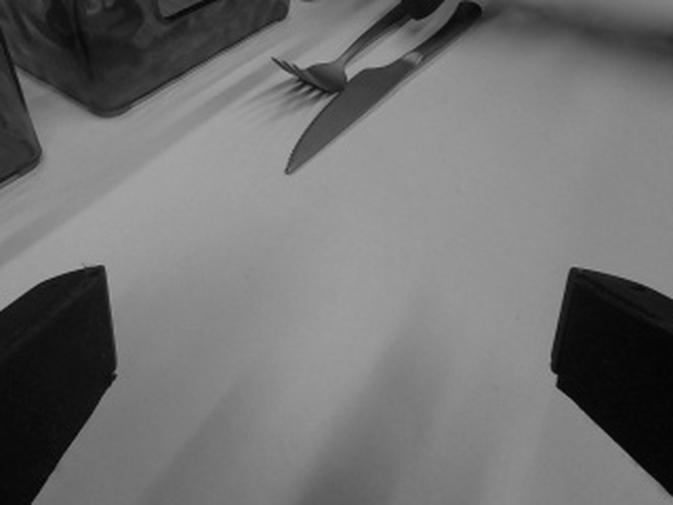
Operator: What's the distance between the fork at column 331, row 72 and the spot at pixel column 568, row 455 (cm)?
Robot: 20.6cm
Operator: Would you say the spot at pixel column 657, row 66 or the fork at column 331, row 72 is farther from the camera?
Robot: the spot at pixel column 657, row 66
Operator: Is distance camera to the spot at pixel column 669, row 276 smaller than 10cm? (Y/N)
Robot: N
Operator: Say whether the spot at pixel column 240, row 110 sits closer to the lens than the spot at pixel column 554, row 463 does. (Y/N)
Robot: N
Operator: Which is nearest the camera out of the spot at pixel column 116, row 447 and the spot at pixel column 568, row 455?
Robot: the spot at pixel column 116, row 447
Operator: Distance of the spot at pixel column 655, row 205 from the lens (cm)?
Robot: 23.7cm
